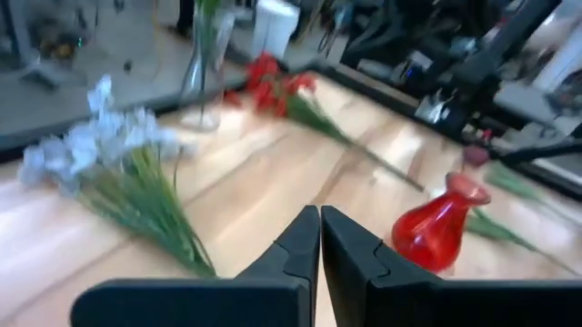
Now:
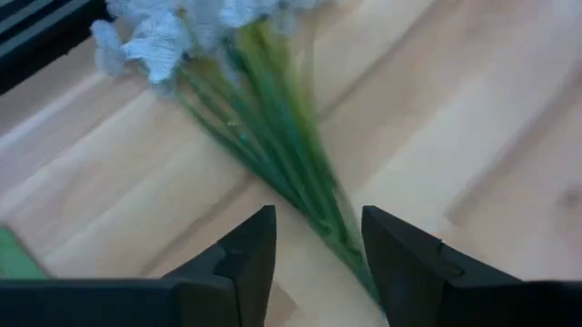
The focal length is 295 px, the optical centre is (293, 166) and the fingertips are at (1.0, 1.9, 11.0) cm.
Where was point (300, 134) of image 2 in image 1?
[169, 200]
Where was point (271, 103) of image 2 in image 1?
[152, 187]
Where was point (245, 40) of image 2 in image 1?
[136, 157]
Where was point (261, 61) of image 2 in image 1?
[145, 167]
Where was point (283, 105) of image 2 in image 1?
[159, 187]
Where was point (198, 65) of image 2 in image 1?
[102, 177]
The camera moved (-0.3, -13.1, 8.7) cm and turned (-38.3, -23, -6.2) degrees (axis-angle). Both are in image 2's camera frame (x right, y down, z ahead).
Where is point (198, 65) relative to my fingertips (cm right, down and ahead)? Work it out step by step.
Same point in image 1: (102, 177)
Lens distortion: small
Corrected for the turn = (102, 177) rotated by (38.3, 23, 6.2) degrees = (231, -51)
Parallax in y = -51 − 65 = -116 px
Pixels from centre = -51 − 166 = -217 px
Depth = (focal length × move down − pixels from centre × move ahead) ÷ parallax = (295 × (-13.1) − (-217) × 8.7) ÷ (-116) = (-3864.5 − (-1887.9)) ÷ (-116) = -1976.6 ÷ (-116) = 17.0 cm
Right of the camera = (x − centre x) × depth ÷ focal length = (198 − 293) × 17.0 ÷ 295 = -5.5 cm
Down from the camera = (y − centre y) × depth ÷ focal length = (65 − 166) × 17.0 ÷ 295 = -5.8 cm
From the fingertips = (right, down, depth) − fingertips = (-5.5, -5.8, 17.0) − (1.0, 1.9, 11.0) = (-6.5, -7.7, 6.0) cm
Would closing now pinch that exact spot? no
